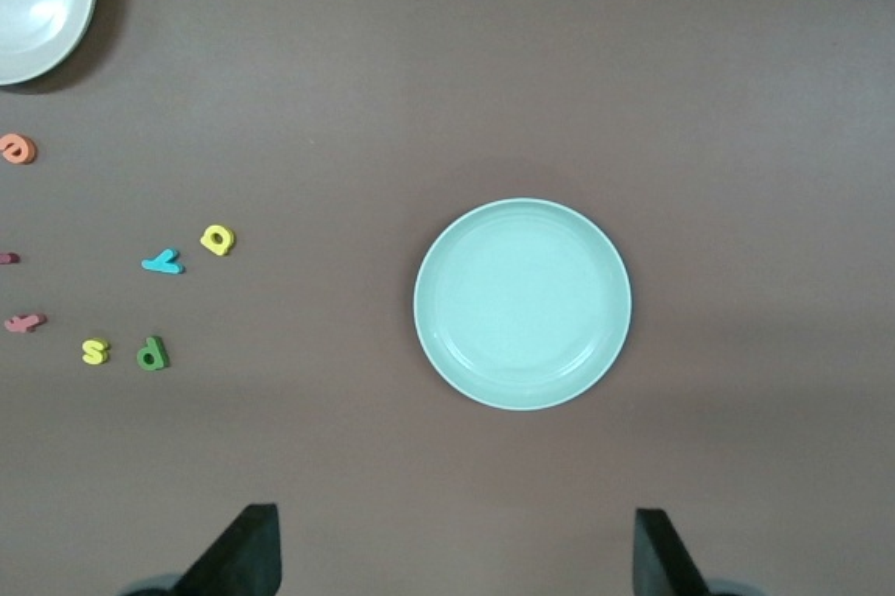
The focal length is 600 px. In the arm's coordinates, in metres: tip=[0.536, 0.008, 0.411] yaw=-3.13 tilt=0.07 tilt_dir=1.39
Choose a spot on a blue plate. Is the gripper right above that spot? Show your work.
Blue plate: at (523, 304)
Where the gripper would land: (491, 286)
Error right in the picture ≈ 0.031 m
Error up in the picture ≈ -0.017 m
Picture right, in the arm's axes = (cos(yaw), sin(yaw)) = (cos(-3.13), sin(-3.13)) = (-1.000, -0.012)
Picture up, in the arm's axes = (-sin(yaw), cos(yaw)) = (0.012, -1.000)
Move = error right × picture right + error up × picture up = 0.031 × (-1.000, -0.012) + (-0.017) × (0.012, -1.000) = (-0.031, 0.017) m
New position = tip + move = (0.536, 0.008) + (-0.031, 0.017) = (0.505, 0.025) m
Distance to move = √((-0.031)² + 0.017²) = 0.035 m
Lined up (within 0.02 m)? 0.035 ≥ 0.02, so no
